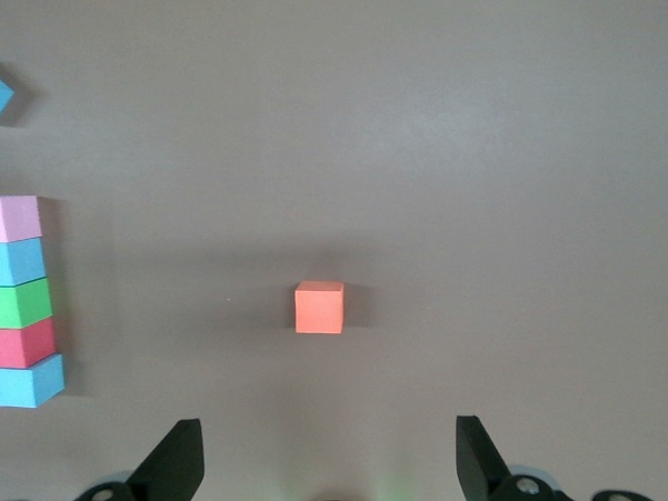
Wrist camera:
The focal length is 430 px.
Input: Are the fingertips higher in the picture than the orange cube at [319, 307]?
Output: No.
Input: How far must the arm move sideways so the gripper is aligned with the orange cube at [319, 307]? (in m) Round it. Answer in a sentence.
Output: Taken left-right from the claw, the orange cube at [319, 307] is located 0.04 meters to the left.
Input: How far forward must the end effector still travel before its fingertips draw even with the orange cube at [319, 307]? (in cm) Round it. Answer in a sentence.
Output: In the gripper's forward direction, the gap from the tips to the orange cube at [319, 307] measures 42 centimeters.
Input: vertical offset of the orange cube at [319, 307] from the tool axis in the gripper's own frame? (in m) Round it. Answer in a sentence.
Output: The TCP, moving up or down in the gripper's frame to center on the orange cube at [319, 307], needs to go 0.04 meters down.
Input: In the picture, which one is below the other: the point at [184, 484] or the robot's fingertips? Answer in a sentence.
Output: In the picture, the point at [184, 484] is below the robot's fingertips.
